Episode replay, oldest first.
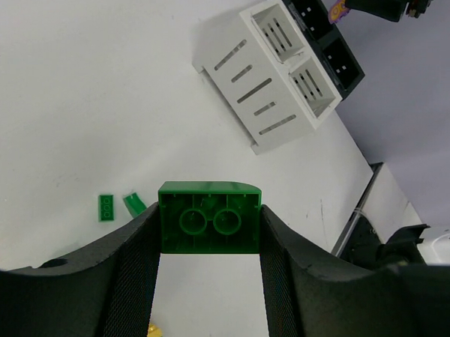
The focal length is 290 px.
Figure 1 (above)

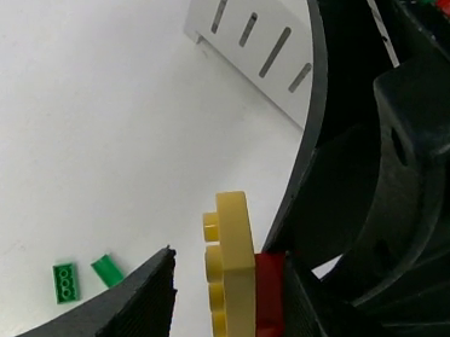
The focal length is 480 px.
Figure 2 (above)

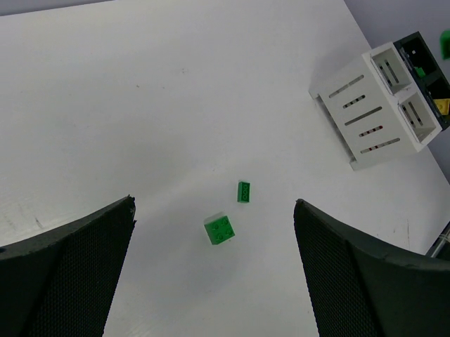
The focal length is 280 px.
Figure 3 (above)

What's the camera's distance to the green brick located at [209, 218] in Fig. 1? 134mm
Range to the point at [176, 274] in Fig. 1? 384mm
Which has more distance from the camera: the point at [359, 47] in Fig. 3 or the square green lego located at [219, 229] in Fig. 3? The point at [359, 47] in Fig. 3
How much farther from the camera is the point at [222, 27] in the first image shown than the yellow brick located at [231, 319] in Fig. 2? 401mm
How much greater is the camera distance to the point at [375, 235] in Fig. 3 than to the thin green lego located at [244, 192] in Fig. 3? 108mm
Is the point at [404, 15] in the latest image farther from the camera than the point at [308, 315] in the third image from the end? Yes
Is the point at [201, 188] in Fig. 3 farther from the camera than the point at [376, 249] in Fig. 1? No
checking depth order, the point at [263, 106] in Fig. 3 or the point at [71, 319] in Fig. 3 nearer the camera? The point at [71, 319] in Fig. 3
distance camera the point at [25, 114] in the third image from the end 329mm
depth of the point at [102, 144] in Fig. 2 438mm
